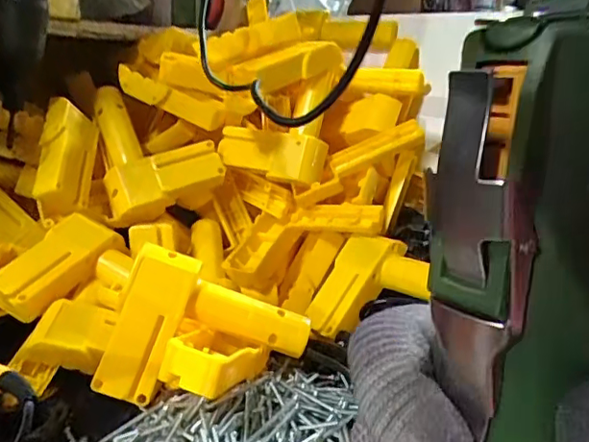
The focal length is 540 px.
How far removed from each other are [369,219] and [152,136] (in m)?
0.26

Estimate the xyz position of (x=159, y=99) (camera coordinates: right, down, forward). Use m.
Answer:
(-0.134, -0.120, 0.533)

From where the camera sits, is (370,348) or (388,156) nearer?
(370,348)

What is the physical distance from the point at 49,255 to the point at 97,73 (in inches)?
8.81

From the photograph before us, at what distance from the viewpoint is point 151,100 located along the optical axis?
1.757 ft

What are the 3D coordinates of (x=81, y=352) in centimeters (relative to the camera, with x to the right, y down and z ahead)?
(-15.9, 9.8, 40.3)

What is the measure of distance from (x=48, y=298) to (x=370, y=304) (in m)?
0.27

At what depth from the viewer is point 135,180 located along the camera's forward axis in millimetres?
509

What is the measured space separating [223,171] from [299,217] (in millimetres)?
90

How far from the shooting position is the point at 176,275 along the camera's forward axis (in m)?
0.40

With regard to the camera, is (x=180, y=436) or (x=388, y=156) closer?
(x=180, y=436)

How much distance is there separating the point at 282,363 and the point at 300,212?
161mm

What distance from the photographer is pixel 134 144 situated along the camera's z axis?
1.741ft

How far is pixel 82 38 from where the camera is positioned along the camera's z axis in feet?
1.78

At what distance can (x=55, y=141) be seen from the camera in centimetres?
48.3

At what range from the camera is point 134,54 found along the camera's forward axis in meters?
0.57

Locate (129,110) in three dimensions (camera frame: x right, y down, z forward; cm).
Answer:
(-17.1, -11.5, 56.0)

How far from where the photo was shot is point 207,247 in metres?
0.54

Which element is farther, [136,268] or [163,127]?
[163,127]

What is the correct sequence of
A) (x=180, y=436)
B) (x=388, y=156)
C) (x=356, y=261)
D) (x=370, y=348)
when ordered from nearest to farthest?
(x=370, y=348)
(x=180, y=436)
(x=356, y=261)
(x=388, y=156)

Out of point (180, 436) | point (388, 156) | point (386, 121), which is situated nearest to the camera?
point (180, 436)

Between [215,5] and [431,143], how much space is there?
342 mm

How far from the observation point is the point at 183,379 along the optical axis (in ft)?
1.12
